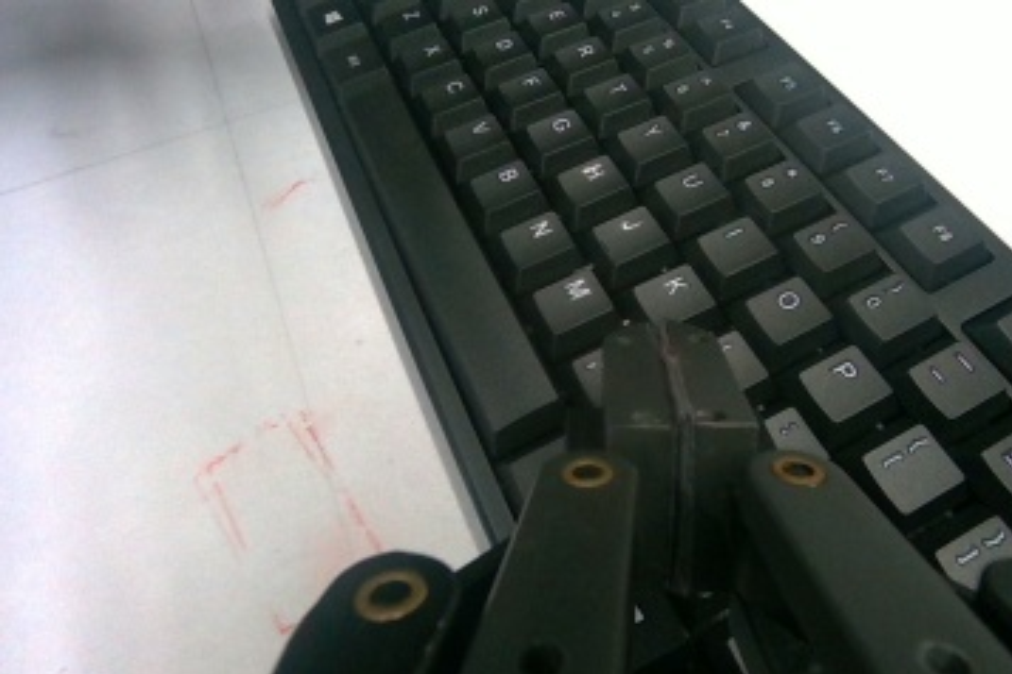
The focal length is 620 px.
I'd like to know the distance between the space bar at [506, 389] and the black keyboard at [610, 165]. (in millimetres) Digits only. 62
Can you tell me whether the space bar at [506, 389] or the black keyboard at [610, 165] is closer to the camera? space bar
